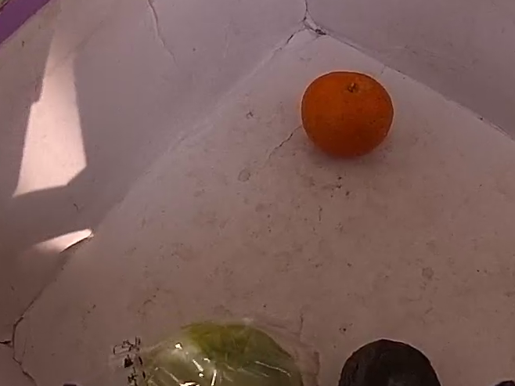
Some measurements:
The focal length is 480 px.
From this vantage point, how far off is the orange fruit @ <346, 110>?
approx. 19.9 centimeters

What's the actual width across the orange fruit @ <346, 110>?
approx. 4.1 centimeters

